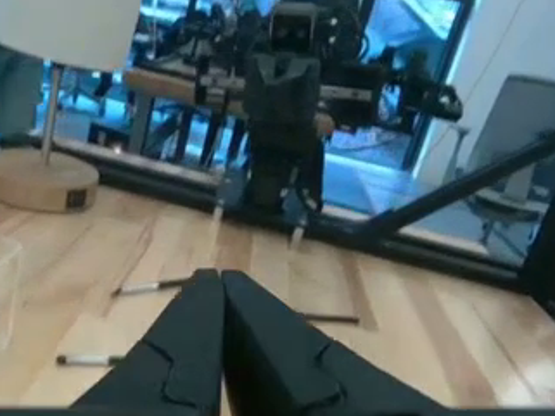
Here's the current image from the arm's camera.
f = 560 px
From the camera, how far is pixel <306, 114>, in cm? 57.9 centimetres
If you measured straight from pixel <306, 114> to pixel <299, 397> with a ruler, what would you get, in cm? 52.8 centimetres
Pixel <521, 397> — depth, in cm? 52.6 centimetres
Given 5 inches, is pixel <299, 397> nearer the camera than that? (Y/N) Y
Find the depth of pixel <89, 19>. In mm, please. 557 millimetres
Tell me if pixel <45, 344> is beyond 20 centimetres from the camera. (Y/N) Y
